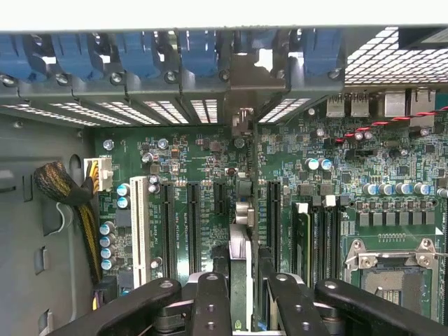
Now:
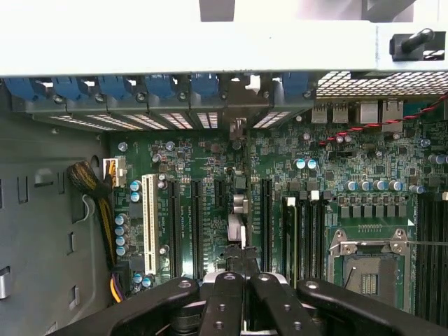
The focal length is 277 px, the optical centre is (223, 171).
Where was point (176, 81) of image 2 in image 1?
[162, 57]
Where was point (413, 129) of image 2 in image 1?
[442, 124]
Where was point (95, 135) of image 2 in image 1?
[75, 131]
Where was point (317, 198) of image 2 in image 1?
[333, 204]
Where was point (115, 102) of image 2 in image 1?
[82, 85]
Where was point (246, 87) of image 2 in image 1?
[255, 64]
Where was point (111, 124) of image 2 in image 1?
[90, 118]
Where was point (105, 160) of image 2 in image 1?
[86, 160]
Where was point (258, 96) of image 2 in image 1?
[270, 77]
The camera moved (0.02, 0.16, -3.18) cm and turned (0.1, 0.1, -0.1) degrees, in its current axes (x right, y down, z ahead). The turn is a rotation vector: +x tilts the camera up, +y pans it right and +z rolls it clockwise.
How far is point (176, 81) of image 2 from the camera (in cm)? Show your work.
Match in image 1: (162, 57)
Lens distortion: small
With the camera's turn undone = (162, 57) rotated by (-0.1, -0.1, 0.1) degrees = (162, 57)
Shift in y = 57 - 81 = -24 px
Pixels from centre = 57 - 171 = -114 px
Depth = (focal length × move down - pixels from centre × move ahead) / shift = (277 × 0.16 - (-114) × (-3.18)) / (-24) = (44.32 - 362.52) / (-24) = -318.2 / (-24) = 13.3 cm
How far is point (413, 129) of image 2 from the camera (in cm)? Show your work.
Match in image 1: (442, 124)
Lens distortion: small
With the camera's turn undone = (442, 124) rotated by (-0.1, -0.1, 0.1) degrees = (441, 125)
Shift in x = 441 - 413 = 28 px
Pixels from centre = 441 - 223 = 218 px
Depth = (focal length × move right - pixels from centre × move ahead) / shift = (277 × 0.02 - 218 × (-3.18)) / 28 = (5.54 - (-693.24)) / 28 = 698.78 / 28 = 25.0 cm
